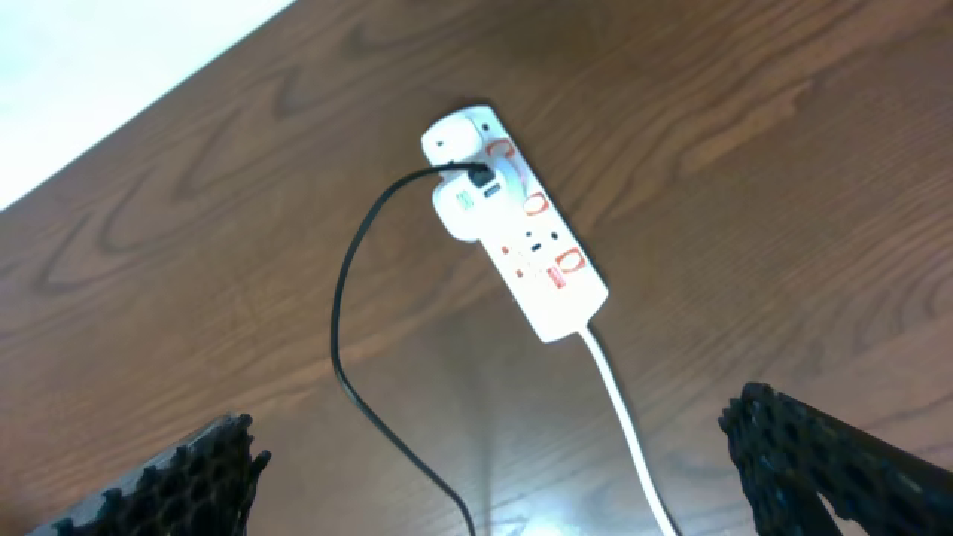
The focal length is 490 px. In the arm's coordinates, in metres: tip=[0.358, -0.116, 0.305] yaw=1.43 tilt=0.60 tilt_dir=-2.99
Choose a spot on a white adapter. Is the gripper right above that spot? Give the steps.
White adapter: at (495, 207)
Where the gripper would land: (549, 360)
Offset right in the picture ≈ -0.036 m
Offset up in the picture ≈ 0.116 m
Picture right, in the arm's axes = (cos(yaw), sin(yaw)) = (cos(1.43), sin(1.43)) = (0.140, 0.990)
Picture up, in the arm's axes = (-sin(yaw), cos(yaw)) = (-0.990, 0.140)
Move = offset right × picture right + offset up × picture up = -0.036 × (0.140, 0.990) + 0.116 × (-0.990, 0.140) = (-0.120, -0.019) m
New position = tip + move = (0.358, -0.116) + (-0.120, -0.019) = (0.238, -0.135) m
Distance to move = √((-0.120)² + (-0.019)²) = 0.121 m
Lined up (within 0.02 m)? 0.121 ≥ 0.02, so no
